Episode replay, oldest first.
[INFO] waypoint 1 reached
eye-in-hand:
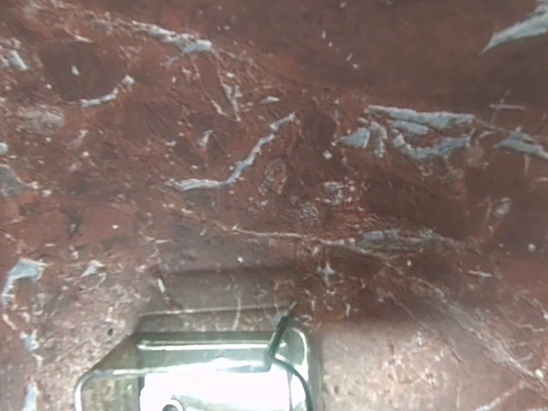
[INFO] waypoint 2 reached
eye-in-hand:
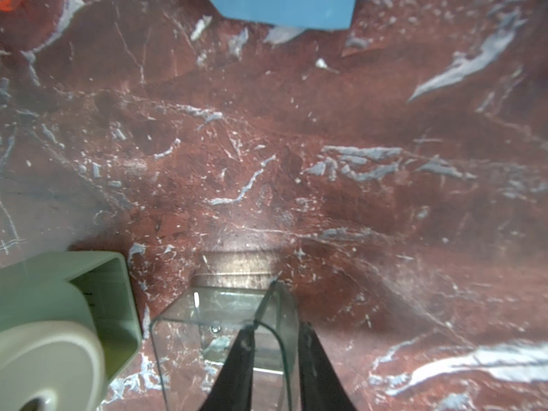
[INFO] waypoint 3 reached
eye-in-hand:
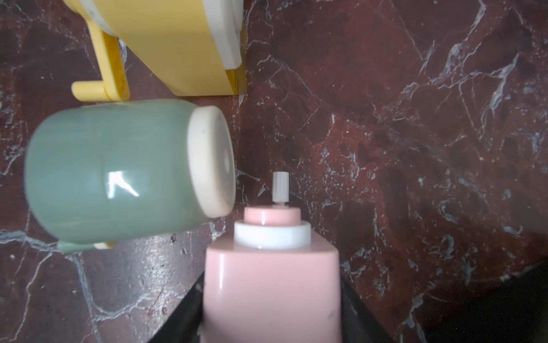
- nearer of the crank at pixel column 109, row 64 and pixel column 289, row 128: crank at pixel column 109, row 64
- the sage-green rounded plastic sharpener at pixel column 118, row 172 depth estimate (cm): 6.7
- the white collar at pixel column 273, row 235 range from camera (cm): 7.4
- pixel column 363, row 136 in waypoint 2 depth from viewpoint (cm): 9.0
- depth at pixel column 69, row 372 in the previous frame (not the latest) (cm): 8.7
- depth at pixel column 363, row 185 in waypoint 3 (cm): 15.1
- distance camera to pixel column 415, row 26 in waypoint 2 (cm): 7.9
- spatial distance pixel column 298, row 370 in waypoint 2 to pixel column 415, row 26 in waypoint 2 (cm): 12.5
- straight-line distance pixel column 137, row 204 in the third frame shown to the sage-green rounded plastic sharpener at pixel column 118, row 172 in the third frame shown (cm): 1.2
